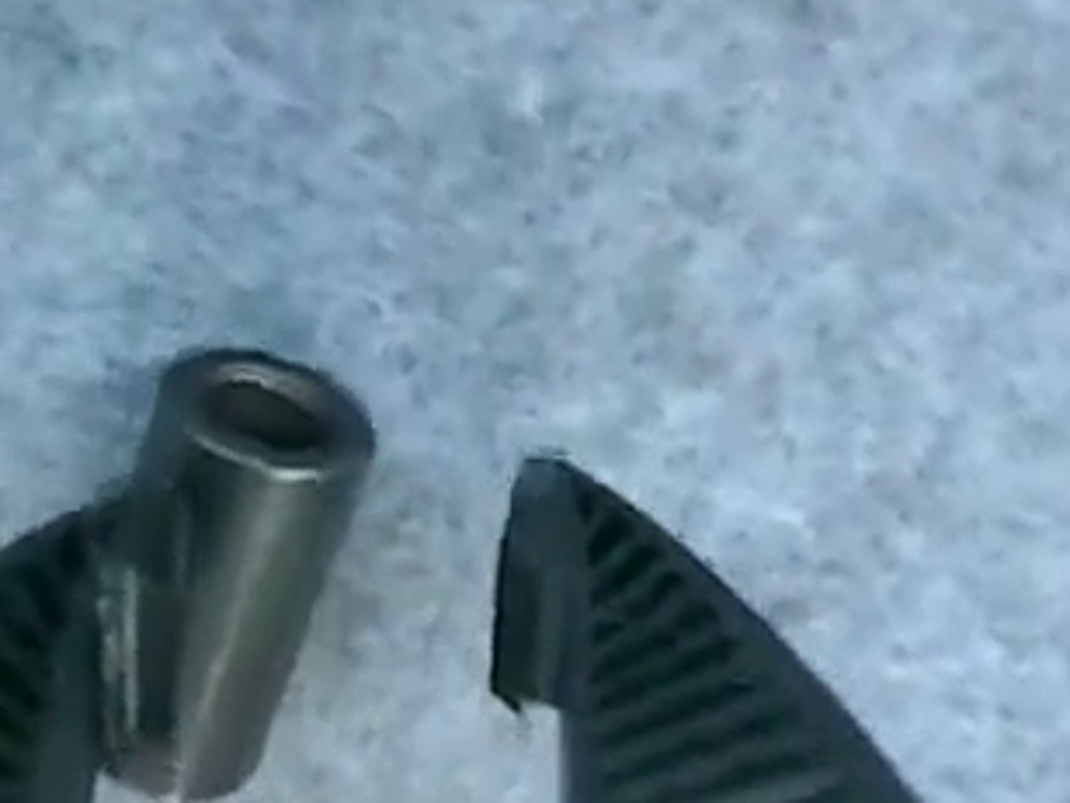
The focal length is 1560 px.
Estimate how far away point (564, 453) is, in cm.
13.0
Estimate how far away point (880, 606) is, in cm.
13.5
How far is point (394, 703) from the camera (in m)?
0.14
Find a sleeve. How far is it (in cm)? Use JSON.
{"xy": [217, 571], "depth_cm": 11.5}
